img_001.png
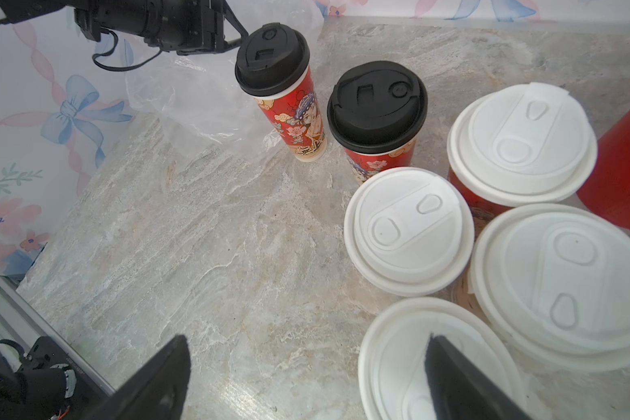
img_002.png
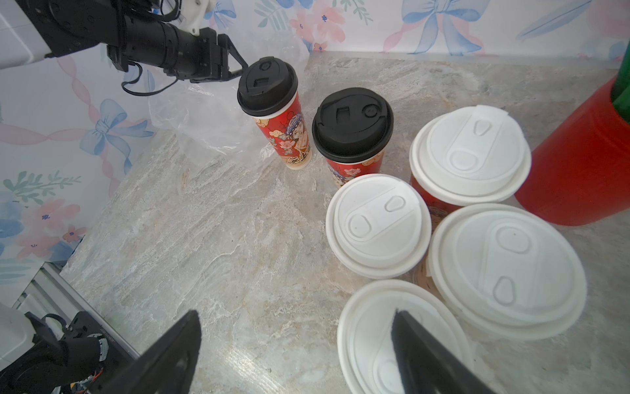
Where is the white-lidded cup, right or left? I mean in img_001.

right

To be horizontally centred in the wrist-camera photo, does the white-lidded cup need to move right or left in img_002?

left

